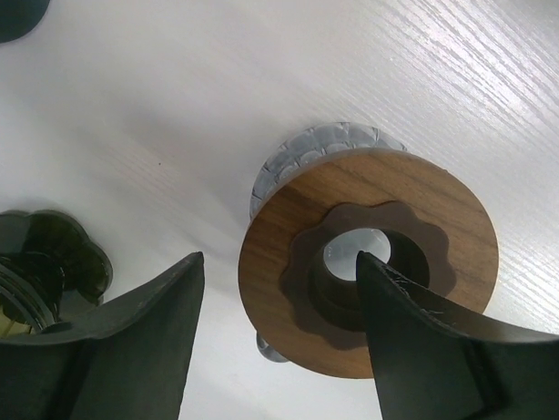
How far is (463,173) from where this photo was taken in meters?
0.225

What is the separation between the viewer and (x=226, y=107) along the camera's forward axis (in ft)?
0.719

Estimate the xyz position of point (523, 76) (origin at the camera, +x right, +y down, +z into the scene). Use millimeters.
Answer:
(141, -78, 203)

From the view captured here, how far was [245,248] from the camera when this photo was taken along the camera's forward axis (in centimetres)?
13.6

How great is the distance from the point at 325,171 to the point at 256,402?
25.8cm

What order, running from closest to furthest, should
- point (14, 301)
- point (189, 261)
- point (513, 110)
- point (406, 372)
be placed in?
1. point (406, 372)
2. point (189, 261)
3. point (14, 301)
4. point (513, 110)

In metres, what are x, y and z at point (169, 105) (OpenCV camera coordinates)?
(-0.067, -0.064, 0.220)

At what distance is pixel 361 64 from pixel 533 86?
0.334 ft

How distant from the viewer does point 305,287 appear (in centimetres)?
14.1

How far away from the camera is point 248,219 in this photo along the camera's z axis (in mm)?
244

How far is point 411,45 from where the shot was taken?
201 mm

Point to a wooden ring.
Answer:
[262,259]

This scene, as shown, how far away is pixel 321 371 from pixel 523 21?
213 mm

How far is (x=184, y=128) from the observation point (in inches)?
8.84

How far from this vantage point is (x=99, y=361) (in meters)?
0.065

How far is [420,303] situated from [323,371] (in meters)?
0.082

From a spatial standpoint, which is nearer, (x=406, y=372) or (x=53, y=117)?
(x=406, y=372)

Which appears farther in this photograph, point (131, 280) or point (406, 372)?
point (131, 280)
